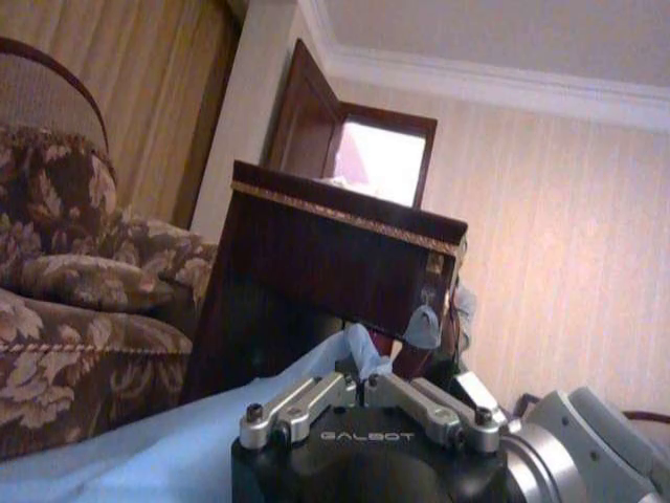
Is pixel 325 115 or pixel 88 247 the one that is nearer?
pixel 88 247

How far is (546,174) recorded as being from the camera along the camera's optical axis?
2859 mm

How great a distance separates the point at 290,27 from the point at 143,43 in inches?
43.33

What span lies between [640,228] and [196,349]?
3.29m

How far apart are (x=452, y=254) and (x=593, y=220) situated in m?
2.84

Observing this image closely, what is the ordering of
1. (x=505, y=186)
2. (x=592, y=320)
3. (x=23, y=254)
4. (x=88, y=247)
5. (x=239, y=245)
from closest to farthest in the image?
(x=239, y=245) < (x=23, y=254) < (x=88, y=247) < (x=592, y=320) < (x=505, y=186)

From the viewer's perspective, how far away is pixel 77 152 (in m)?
1.39

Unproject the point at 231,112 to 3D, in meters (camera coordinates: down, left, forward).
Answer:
(-0.874, 0.866, 2.768)

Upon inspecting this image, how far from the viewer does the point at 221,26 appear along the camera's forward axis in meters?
3.23

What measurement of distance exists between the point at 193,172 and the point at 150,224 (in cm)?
185.7

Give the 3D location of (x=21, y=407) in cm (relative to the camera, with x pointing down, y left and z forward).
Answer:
(21.7, 60.5, 64.9)

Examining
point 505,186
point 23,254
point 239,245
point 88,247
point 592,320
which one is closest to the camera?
point 239,245

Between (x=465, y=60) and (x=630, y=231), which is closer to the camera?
(x=630, y=231)

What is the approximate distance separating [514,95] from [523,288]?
50.97 inches

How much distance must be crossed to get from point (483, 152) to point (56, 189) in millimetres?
2976

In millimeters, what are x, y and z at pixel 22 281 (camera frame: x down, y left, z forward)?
(58, 960, 1031)

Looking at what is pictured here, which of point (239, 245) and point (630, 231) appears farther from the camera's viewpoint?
point (630, 231)

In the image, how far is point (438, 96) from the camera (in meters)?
3.19

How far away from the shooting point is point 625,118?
9.059 ft

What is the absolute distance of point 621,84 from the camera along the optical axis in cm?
273.8

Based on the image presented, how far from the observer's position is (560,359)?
2.63 m

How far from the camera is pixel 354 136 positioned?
3384mm

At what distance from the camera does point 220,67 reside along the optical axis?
3305 millimetres
